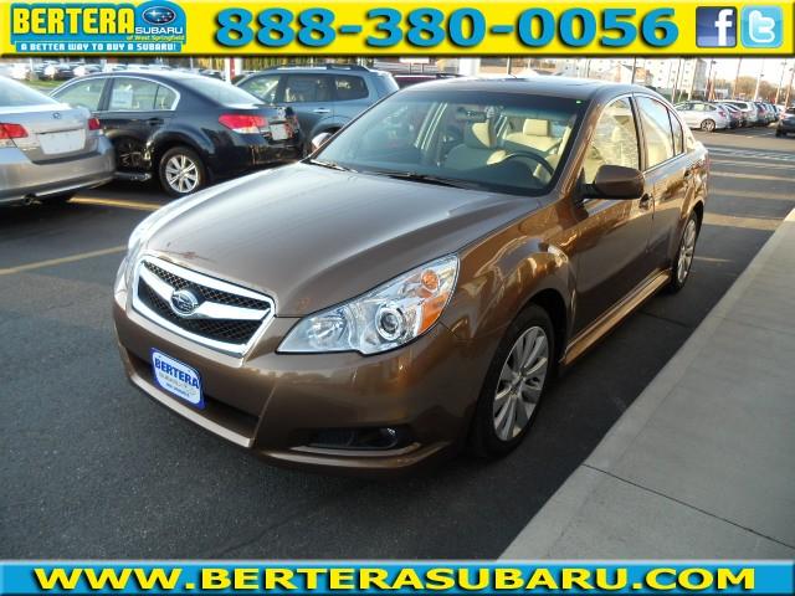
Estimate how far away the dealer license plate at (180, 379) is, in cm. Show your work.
Endpoints: (152, 350), (202, 407)
Real size: about 26.9 cm
Size in pixels = sqrt((202 - 152)^2 + (407 - 350)^2) = 76 px
Focal length: about 620 px
Depth = focal length * real size / size in pixels = 620 * 26.9 / 76 = 219.4 cm
